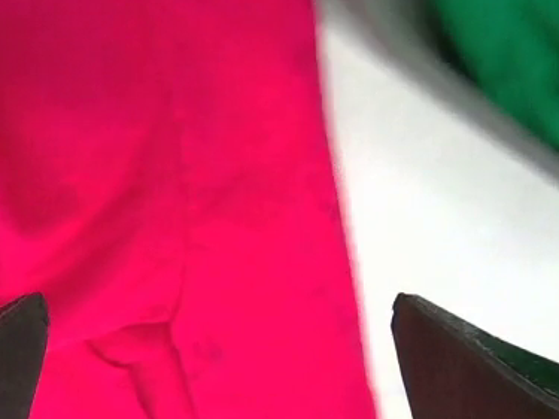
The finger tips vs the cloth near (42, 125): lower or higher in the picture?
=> lower
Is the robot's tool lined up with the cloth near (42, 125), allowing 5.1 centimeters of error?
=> no
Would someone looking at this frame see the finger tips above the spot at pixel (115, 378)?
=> yes
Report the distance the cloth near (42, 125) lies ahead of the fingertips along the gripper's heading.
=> 9.1 centimeters
